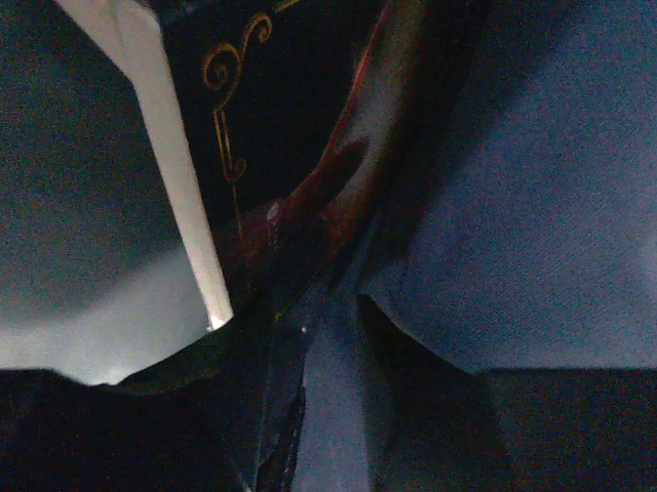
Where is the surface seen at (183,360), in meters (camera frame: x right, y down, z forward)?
(-0.032, 0.023, 0.085)

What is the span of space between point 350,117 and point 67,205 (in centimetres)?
9.5

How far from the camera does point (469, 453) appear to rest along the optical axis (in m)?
0.049

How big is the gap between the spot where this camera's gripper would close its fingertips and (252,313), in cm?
3.2

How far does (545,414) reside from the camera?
0.032 m

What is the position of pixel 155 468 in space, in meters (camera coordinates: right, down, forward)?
(-0.027, 0.033, 0.061)

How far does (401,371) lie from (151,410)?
0.047 metres

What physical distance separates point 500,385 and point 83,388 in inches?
1.67

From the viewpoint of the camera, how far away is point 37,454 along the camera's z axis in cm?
4.0

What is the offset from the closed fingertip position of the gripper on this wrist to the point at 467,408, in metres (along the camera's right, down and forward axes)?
(0.021, -0.002, -0.106)

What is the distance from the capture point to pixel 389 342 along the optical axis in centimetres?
9.8

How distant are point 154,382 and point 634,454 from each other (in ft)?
0.219

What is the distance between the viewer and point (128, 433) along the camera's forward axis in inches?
2.03

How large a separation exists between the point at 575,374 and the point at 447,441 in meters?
0.025

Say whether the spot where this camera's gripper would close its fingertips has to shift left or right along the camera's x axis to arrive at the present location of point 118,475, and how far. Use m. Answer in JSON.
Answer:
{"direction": "left", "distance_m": 0.022}

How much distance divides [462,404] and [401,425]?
0.112 feet

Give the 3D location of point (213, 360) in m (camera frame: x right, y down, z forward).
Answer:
(-0.026, 0.024, 0.087)

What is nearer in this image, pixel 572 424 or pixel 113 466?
pixel 572 424

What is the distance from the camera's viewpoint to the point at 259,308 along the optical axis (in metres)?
0.129

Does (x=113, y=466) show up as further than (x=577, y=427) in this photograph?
Yes

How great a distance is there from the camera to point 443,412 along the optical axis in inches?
1.91

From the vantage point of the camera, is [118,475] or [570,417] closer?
[570,417]

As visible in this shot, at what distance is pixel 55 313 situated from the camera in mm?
150

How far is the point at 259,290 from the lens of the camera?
0.129 m

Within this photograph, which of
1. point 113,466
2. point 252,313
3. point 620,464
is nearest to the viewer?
point 620,464

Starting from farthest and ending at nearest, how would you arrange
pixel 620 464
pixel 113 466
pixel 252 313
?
pixel 252 313 → pixel 113 466 → pixel 620 464
